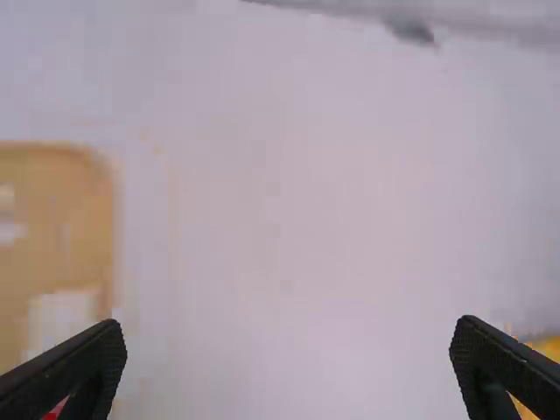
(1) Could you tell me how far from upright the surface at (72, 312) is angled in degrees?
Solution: Approximately 87°
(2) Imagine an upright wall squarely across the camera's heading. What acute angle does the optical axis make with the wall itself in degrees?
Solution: Approximately 28°
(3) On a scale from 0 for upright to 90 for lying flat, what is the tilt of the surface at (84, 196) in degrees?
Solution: Approximately 75°
